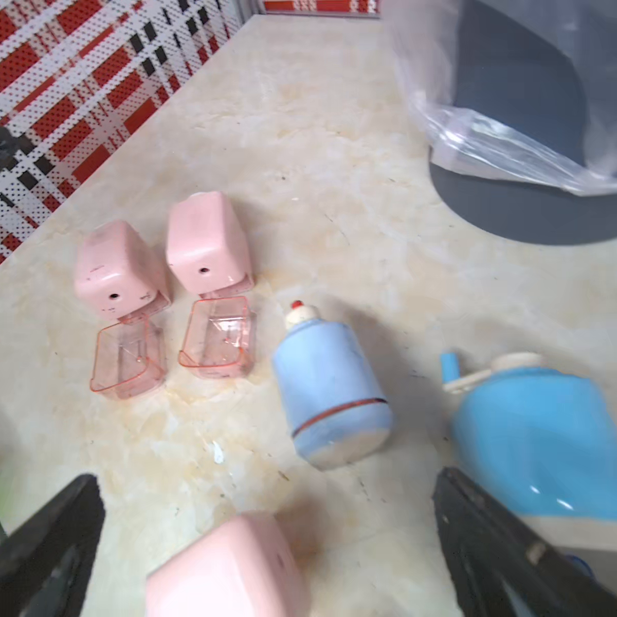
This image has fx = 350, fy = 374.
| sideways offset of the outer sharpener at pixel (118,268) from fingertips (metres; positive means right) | -0.125 |
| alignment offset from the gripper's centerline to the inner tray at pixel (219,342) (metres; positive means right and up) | (-0.044, -0.084) |
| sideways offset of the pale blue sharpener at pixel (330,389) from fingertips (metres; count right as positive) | 0.034 |
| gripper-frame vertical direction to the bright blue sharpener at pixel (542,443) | down |
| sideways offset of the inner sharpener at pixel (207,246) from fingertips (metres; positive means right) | -0.047 |
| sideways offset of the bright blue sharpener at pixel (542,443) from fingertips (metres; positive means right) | 0.122 |
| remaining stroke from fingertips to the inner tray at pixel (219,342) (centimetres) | 20.8 |
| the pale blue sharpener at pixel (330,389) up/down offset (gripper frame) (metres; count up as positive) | -0.031 |
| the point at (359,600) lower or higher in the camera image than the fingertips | lower |
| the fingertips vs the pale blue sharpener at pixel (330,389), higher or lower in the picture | lower |
